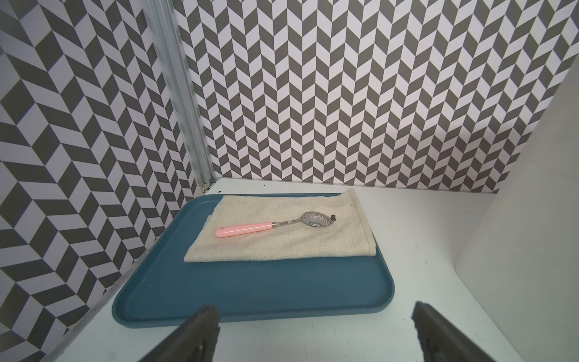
camera distance the point at column 264, row 215 minus the point at column 284, row 242 = 0.057 m
camera depth of the point at column 130, row 38 = 0.315 m
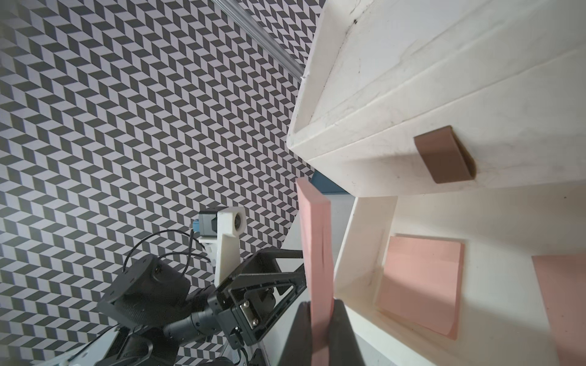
camera distance the point at column 300, row 297 minus the point at column 379, row 182 = 0.285 m
camera depth of the point at column 270, row 123 = 0.672 m
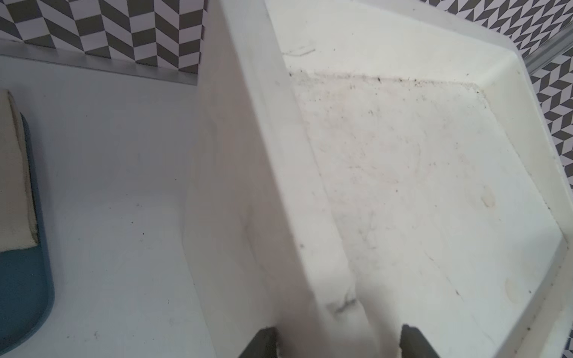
camera distance the point at column 71, row 153 minus the point at column 443, row 58 = 0.153 m
camera depth of the point at column 61, row 318 = 0.254 m
